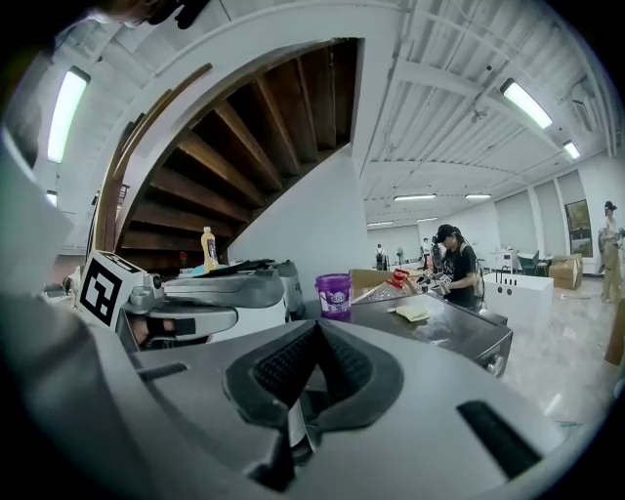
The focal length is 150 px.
(1) I need to know if the surface at column 375, row 240 is closer than 3 m to the camera. (yes/no)
Solution: No
(2) Could you estimate how far the surface at column 246, row 256 is from the camera? (Unit: m)
Solution: 1.70 m
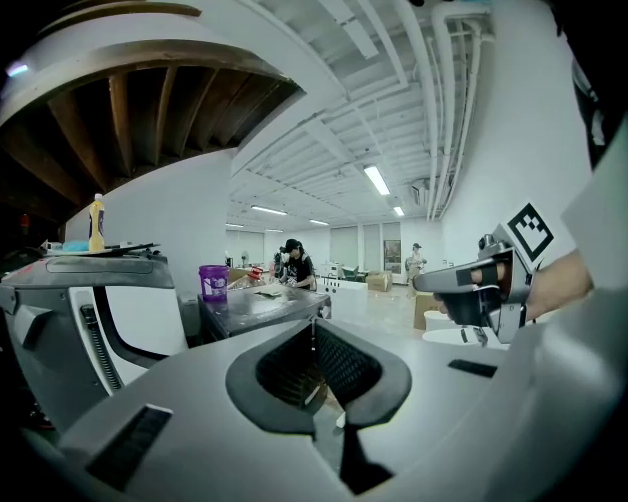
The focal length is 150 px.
(3) I need to know if the surface at column 210, row 330 is closer than 1.1 m to the camera. (yes/no)
Solution: Yes
(4) Could you estimate how far the surface at column 300, row 124 is from the camera? (Unit: m)
Solution: 1.24 m
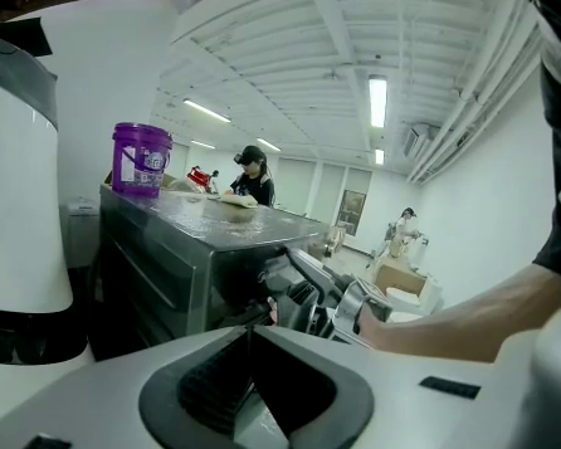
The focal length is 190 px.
(5) I need to know if the surface at column 166, row 244 is closer than 0.1 m to the camera. (yes/no)
Solution: No
(6) Could you estimate how far the surface at column 317, row 120 is from the camera? (Unit: m)
Solution: 3.69 m
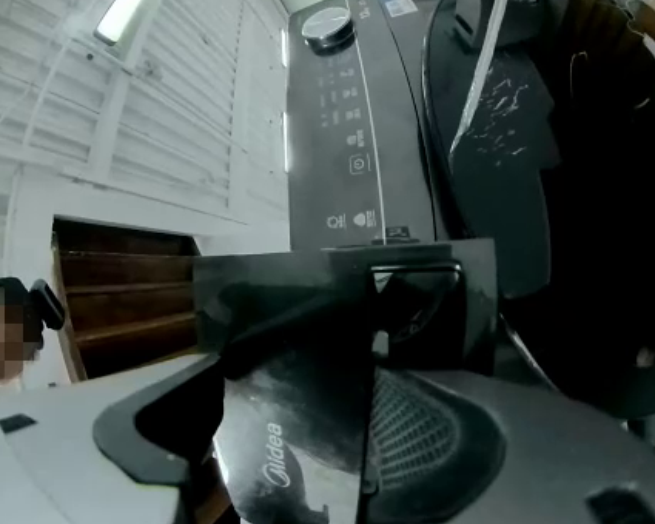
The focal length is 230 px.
(7) I need to know if the surface at column 128, row 205 is closer than 0.78 m to the camera. (yes/no)
Solution: No
(8) Could you estimate how far the surface at column 325, row 60 is from the camera? (Unit: m)
Solution: 0.21 m
